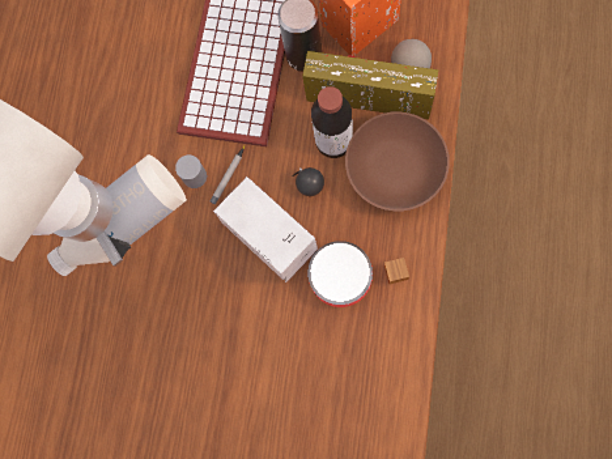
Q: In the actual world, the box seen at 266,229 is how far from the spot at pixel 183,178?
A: It's about 143 mm.
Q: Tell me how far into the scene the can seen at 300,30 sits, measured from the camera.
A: Somewhere near 1055 mm.
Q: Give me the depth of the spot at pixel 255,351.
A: Depth: 1103 mm.
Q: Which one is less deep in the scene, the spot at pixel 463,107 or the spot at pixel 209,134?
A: Looks like the spot at pixel 209,134.
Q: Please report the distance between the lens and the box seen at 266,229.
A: Depth: 1060 mm.
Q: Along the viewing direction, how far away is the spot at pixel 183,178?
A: Somewhere near 1112 mm.
